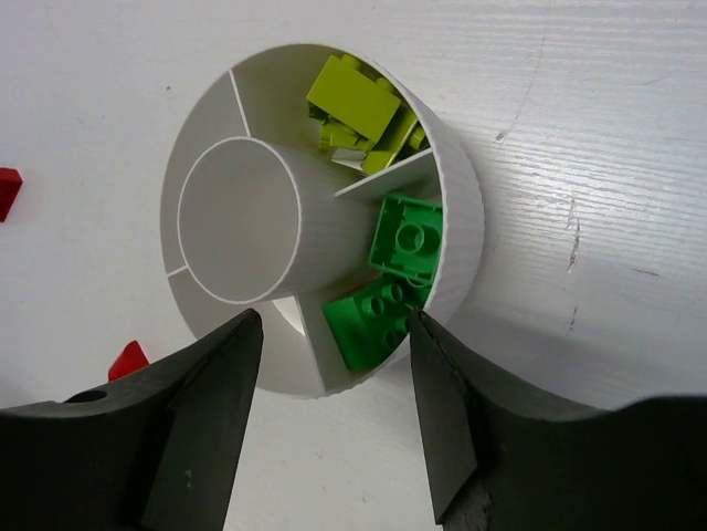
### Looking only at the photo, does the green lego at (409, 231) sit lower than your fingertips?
no

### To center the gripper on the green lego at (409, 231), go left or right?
right

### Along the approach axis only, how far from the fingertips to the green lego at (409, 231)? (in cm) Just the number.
4.6

